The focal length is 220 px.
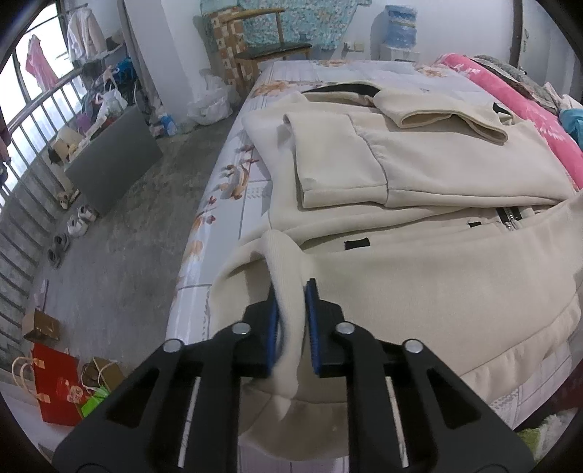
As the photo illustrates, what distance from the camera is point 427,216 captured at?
0.15 m

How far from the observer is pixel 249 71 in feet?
4.41

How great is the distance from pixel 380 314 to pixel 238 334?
8.1 cm

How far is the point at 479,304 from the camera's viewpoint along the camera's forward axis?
0.10 m

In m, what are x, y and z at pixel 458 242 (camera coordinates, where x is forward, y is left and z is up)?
(0.129, -0.118, -0.007)

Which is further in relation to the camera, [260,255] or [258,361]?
[260,255]

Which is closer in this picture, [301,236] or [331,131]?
[301,236]

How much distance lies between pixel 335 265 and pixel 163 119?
5.487ft

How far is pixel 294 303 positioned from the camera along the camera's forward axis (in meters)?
0.10

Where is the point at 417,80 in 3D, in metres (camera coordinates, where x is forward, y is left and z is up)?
(0.352, -0.273, 0.334)

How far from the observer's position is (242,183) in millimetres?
198

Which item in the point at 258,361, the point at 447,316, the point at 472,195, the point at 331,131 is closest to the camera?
the point at 258,361

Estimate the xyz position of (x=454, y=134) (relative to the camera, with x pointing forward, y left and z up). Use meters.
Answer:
(0.195, -0.191, 0.116)

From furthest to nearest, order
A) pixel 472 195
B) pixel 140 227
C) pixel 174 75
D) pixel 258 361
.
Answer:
pixel 174 75 → pixel 140 227 → pixel 472 195 → pixel 258 361

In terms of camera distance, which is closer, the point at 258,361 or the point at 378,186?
the point at 258,361

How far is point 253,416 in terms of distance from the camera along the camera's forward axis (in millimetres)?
83

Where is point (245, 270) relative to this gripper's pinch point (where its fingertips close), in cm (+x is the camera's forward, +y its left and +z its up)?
(0.4, 2.9, 1.1)

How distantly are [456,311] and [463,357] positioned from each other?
0.100 ft

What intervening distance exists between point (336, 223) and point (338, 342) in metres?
0.09

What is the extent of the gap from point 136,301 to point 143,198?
1.893 feet

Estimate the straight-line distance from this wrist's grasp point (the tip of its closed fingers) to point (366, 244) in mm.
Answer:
55

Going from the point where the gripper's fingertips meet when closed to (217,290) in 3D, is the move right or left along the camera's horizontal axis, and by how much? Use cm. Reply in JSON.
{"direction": "left", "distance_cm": 4.6}

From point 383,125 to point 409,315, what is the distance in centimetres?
19.2

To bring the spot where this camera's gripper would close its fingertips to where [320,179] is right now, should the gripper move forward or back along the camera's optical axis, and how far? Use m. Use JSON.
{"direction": "forward", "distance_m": 0.025}

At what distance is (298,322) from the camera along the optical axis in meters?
0.10

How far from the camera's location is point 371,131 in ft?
0.61

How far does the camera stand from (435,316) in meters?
0.10
